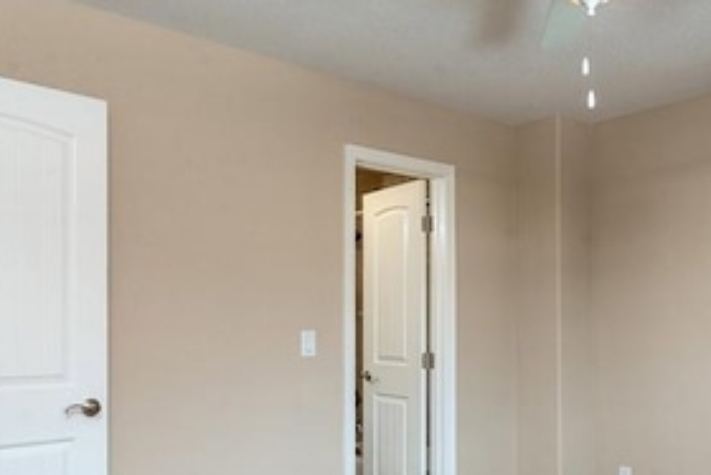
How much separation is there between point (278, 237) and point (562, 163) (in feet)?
5.89

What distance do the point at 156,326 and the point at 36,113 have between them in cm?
87

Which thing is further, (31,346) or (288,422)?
(288,422)

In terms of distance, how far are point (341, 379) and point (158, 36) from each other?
5.48ft

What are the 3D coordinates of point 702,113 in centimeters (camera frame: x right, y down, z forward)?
(181, -63, 384)

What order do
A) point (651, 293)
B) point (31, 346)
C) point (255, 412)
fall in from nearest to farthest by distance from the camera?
point (31, 346)
point (255, 412)
point (651, 293)

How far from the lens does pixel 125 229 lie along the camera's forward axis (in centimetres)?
293

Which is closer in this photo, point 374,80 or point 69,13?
point 69,13

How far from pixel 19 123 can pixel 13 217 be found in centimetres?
31

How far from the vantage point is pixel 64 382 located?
102 inches

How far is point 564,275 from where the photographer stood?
413cm

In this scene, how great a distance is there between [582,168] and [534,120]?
0.40m

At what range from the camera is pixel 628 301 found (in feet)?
13.3

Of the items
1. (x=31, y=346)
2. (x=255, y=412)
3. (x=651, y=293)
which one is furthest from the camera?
(x=651, y=293)

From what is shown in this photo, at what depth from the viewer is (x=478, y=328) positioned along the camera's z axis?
4139 mm

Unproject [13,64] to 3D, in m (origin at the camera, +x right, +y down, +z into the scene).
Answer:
(-1.19, -0.58, 2.81)

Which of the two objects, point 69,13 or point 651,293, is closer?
point 69,13

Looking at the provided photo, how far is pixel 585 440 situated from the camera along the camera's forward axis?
13.4ft

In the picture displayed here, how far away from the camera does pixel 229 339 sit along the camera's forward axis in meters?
3.15

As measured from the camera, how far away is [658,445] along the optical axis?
3808 millimetres

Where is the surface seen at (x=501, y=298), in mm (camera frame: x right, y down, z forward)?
(867, 372, 4269)

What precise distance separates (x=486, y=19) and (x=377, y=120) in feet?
3.25

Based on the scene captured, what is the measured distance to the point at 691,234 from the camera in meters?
3.81
